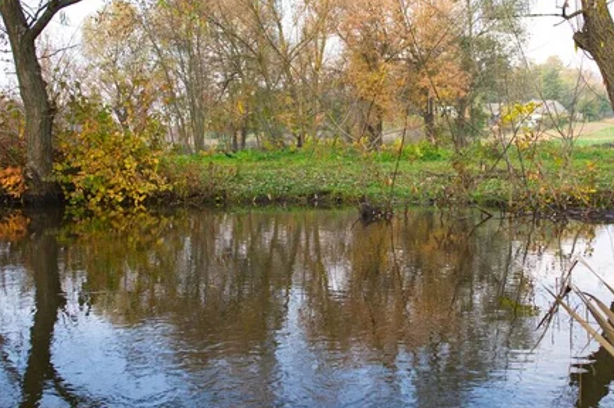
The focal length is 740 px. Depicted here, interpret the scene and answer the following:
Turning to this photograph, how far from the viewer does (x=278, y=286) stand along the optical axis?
718cm

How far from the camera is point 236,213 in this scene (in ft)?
47.1

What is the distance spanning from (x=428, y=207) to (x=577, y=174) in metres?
2.92

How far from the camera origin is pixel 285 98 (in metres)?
30.2

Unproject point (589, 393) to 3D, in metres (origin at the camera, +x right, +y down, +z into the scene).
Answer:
(1.62, 1.08, 4.11)

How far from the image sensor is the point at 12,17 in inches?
571

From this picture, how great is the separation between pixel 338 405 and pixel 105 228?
8971mm

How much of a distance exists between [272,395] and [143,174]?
471 inches

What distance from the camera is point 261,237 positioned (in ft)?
35.5

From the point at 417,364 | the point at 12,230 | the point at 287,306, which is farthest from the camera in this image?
the point at 12,230

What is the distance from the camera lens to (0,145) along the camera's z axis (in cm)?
1559

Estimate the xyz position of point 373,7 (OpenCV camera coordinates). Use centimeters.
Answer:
(260, -762, 2885)

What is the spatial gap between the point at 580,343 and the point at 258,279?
344cm

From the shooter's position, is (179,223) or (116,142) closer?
(179,223)

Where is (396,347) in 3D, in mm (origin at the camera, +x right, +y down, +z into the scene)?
(617, 994, 5035)

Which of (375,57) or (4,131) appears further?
(375,57)

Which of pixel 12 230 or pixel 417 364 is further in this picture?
pixel 12 230

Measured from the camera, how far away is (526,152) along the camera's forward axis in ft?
40.3

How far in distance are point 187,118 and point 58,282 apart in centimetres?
2784

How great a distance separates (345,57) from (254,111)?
4800mm

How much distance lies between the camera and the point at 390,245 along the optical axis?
9.70 meters

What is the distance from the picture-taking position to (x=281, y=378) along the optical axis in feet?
14.6

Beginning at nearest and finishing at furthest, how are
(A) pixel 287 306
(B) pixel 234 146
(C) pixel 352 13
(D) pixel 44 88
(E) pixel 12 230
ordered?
(A) pixel 287 306, (E) pixel 12 230, (D) pixel 44 88, (C) pixel 352 13, (B) pixel 234 146
